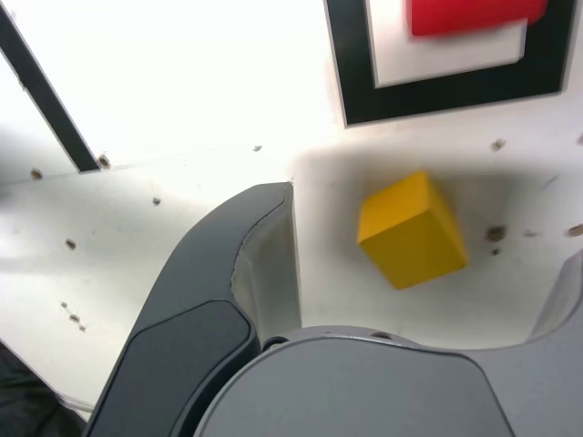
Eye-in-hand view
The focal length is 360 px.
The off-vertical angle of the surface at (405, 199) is 4°.
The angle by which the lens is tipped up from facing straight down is 38°.
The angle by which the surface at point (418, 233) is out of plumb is 87°.
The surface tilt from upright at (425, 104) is 90°.
